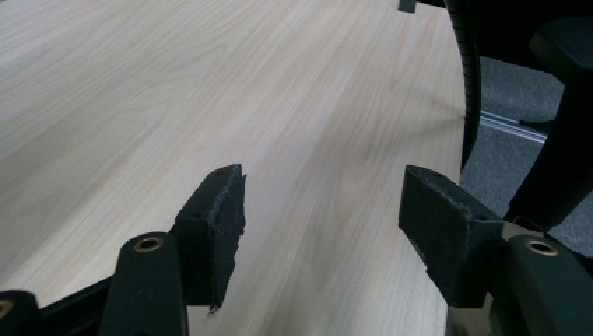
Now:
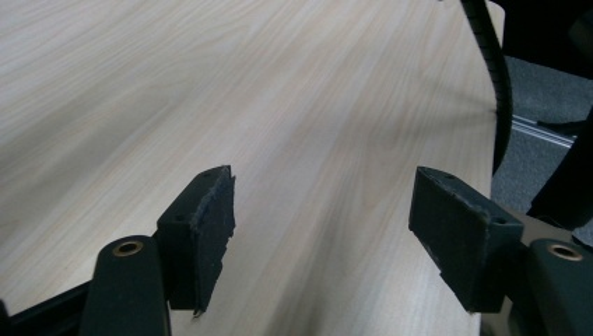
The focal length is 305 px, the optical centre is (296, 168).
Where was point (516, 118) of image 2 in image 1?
[499, 118]
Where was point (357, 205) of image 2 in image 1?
[330, 219]
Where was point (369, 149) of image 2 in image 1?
[343, 163]
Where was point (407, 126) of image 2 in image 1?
[380, 139]
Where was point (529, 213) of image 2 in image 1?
[507, 214]
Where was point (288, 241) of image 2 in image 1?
[264, 258]
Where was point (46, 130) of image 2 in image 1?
[25, 157]
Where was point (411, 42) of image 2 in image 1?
[384, 55]
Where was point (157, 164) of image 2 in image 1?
[136, 187]
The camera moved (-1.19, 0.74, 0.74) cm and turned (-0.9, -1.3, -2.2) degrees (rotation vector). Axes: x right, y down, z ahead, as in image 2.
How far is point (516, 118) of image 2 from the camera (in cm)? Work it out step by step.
In image 1: (499, 118)
Lens distortion: small
Corrected for the turn = (499, 118) rotated by (0.9, 1.3, 2.2) degrees = (512, 120)
Disparity in x = 512 - 516 = -4 px, too small to triangulate
Estimated depth ≈ 117.2 cm
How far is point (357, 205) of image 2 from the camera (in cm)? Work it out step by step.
In image 1: (330, 219)
Lens distortion: small
Corrected for the turn = (330, 219) rotated by (0.9, 1.3, 2.2) degrees = (335, 216)
Disparity in x = 335 - 357 = -22 px
Pixels from centre = 335 - 296 = 39 px
Depth = (focal length · move right - pixels from centre · move ahead) / disparity = (305 · (-1.19) - 39 · 0.74) / (-22) = (-362.95 - 28.86) / (-22) = -391.81 / (-22) = 17.8 cm
